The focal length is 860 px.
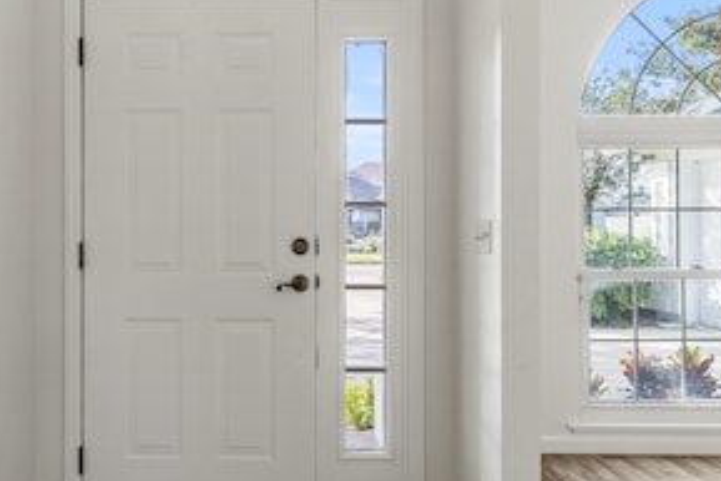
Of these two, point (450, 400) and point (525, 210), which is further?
point (450, 400)

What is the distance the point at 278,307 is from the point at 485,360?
0.90 metres

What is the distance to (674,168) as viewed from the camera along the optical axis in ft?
17.1

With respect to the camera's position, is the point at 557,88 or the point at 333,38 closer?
the point at 333,38

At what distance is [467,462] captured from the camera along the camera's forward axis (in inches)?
141

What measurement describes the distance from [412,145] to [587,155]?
69.4 inches

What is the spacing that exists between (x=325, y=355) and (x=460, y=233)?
0.76m

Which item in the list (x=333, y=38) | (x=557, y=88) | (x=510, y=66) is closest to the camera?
(x=510, y=66)

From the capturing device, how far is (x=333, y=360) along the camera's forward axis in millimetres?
3691

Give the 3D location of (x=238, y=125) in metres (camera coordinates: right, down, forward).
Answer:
(-0.53, -0.49, 3.64)

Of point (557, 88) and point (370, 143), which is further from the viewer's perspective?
point (557, 88)

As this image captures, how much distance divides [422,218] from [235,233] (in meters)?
0.79

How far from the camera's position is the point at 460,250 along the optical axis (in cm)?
368

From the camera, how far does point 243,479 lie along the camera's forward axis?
365 cm

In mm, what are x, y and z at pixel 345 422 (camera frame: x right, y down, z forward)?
(-74, 776, 3726)

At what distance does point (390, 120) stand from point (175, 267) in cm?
111

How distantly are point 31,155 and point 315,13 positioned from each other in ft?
4.41

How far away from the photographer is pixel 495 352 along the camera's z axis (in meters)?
3.16

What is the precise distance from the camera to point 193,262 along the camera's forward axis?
11.9 ft

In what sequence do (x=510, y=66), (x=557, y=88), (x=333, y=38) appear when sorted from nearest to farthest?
(x=510, y=66), (x=333, y=38), (x=557, y=88)

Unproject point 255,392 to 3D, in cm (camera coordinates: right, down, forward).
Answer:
(-45, 65, 366)

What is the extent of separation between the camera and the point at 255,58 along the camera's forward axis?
3.65m

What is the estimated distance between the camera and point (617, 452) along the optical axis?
5.02 meters
